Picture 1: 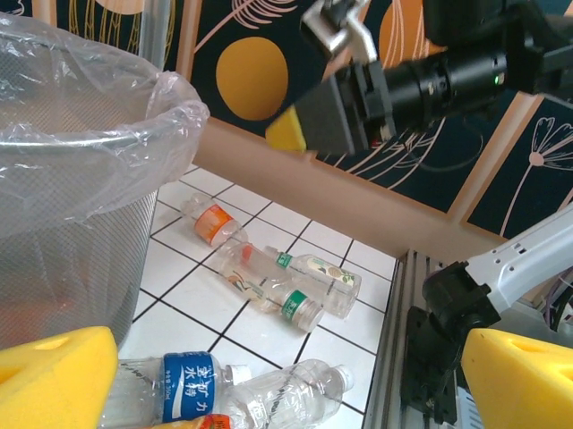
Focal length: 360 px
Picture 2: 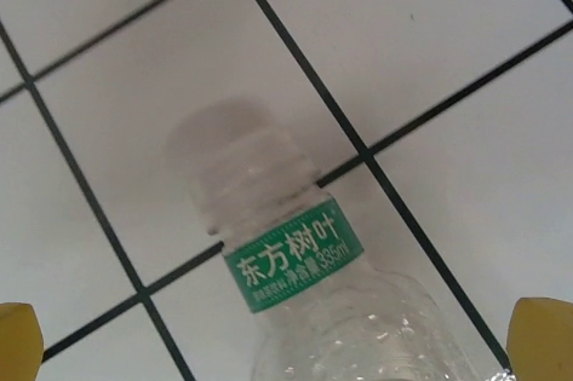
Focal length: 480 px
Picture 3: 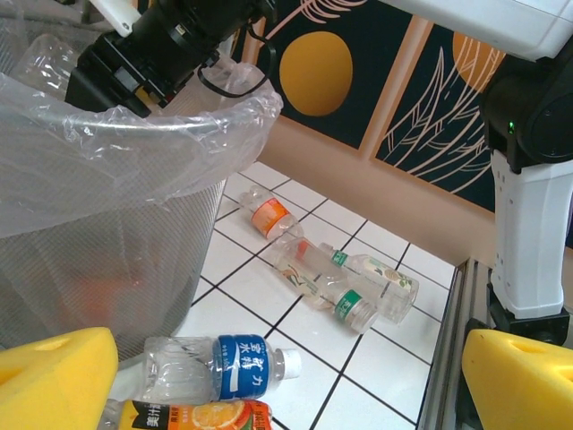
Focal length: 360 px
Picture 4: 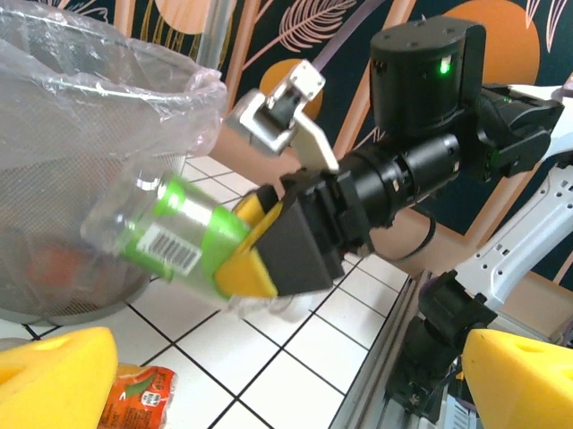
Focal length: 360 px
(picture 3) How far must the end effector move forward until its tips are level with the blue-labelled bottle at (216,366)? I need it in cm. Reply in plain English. Looks like 17.2 centimetres.
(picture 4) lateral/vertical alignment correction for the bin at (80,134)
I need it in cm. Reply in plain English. Adjust 16.0 centimetres to the left and 0.9 centimetres up.
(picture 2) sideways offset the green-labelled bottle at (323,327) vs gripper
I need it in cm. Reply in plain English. That's 1.4 centimetres to the right.
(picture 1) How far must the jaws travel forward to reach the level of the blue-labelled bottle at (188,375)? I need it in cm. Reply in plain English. Roughly 16.0 centimetres ahead of the tips.
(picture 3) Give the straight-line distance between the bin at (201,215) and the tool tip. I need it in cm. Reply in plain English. roughly 23.1 centimetres
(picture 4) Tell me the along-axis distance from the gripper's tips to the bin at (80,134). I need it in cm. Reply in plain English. It's 20.1 centimetres.
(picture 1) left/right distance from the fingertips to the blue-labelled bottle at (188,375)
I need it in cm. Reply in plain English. Estimate: 9.3 centimetres to the left.
